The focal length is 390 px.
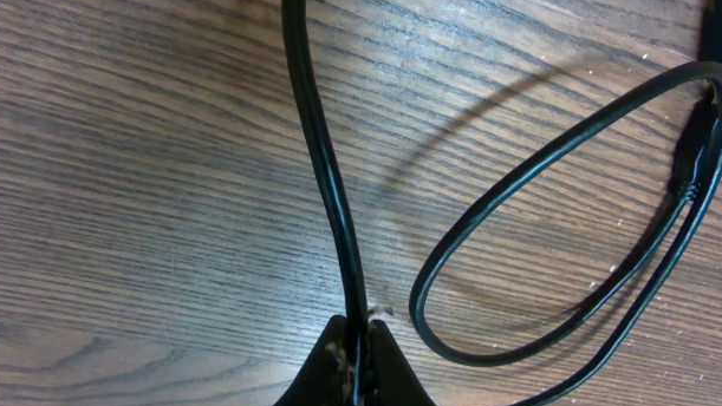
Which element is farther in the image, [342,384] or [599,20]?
[599,20]

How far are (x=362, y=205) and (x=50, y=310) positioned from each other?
12.8 centimetres

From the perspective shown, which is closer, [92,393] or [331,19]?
[331,19]

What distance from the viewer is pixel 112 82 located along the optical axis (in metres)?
0.120

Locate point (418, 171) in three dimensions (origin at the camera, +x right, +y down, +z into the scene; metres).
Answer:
(0.021, -0.011, 0.140)

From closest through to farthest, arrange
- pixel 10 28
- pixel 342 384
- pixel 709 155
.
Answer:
pixel 342 384, pixel 10 28, pixel 709 155

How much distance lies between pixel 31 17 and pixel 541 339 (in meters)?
0.224

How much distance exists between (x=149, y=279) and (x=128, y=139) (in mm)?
54

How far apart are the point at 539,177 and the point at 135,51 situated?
0.476 feet

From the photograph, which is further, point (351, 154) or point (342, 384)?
point (351, 154)

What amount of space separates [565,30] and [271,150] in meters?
0.107

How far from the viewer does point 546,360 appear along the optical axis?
0.603ft

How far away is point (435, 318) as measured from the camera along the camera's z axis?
16.7 centimetres

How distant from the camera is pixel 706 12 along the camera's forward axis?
0.419 ft

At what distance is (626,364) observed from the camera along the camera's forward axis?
0.190 meters

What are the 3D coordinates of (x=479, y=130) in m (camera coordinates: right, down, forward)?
(0.042, -0.026, 0.136)

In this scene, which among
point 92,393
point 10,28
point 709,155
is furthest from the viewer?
point 92,393

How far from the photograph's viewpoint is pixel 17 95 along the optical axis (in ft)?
0.389

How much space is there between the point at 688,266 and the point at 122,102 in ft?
0.774

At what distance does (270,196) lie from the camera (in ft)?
0.456

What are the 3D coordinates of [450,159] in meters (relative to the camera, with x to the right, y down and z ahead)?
(0.033, -0.016, 0.140)

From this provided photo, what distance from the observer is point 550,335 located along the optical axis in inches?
6.92

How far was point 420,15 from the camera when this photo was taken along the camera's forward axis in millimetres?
120
